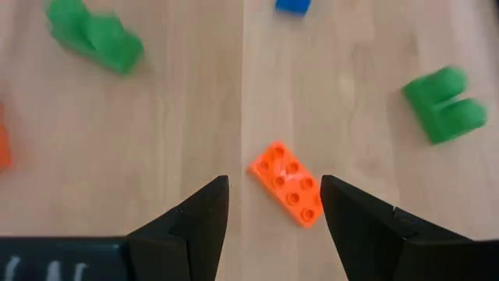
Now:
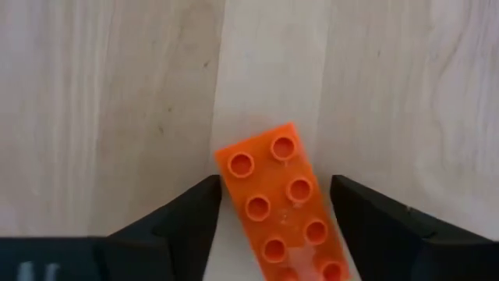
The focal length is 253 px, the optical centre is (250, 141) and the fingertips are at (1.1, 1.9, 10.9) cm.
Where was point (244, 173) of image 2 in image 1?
[266, 168]
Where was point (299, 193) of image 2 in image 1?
[292, 169]
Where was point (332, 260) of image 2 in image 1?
[310, 207]
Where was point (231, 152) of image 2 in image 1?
[257, 162]
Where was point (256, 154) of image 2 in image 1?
[269, 159]
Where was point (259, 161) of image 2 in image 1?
[271, 162]
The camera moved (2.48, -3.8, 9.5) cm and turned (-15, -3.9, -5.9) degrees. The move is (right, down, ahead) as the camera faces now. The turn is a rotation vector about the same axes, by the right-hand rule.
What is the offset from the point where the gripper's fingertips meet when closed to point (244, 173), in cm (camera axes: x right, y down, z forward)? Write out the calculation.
Match in image 1: (266, 168)
Lens distortion: small
With the camera's turn undone = (266, 168) rotated by (15, 3.9, 5.9) degrees = (284, 104)
Parallax in y = 104 - 173 = -69 px
Pixels from centre = 104 - 141 = -37 px
Depth = (focal length * move down - pixels from centre * move ahead) / parallax = (253 * (-3.8) - (-37) * 9.5) / (-69) = (-961.4 - (-351.5)) / (-69) = -609.9 / (-69) = 8.8 cm
Right of the camera = (x - centre x) * depth / focal length = (244 - 250) * 8.8 / 253 = -0.2 cm
Down from the camera = (y - centre y) * depth / focal length = (173 - 141) * 8.8 / 253 = 1.1 cm
Offset = (right, down, depth) - fingertips = (-0.2, 1.1, 8.8) - (1.1, 1.9, 10.9) = (-1.3, -0.8, -2.1) cm
Between the fingers? maybe
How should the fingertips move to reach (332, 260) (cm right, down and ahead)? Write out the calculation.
Match in image 1: (310, 207)
Lens distortion: small
With the camera's turn undone = (310, 207) rotated by (15, 3.9, 5.9) degrees = (322, 146)
Parallax in y = 146 - 260 = -114 px
Pixels from centre = 146 - 141 = 5 px
Depth = (focal length * move down - pixels from centre * move ahead) / parallax = (253 * (-3.8) - 5 * 9.5) / (-114) = (-961.4 - 47.5) / (-114) = -1008.9 / (-114) = 8.8 cm
Right of the camera = (x - centre x) * depth / focal length = (332 - 250) * 8.8 / 253 = 2.9 cm
Down from the camera = (y - centre y) * depth / focal length = (260 - 141) * 8.8 / 253 = 4.1 cm
Offset = (right, down, depth) - fingertips = (2.9, 4.1, 8.8) - (1.1, 1.9, 10.9) = (1.8, 2.2, -2.1) cm
Between the fingers? maybe
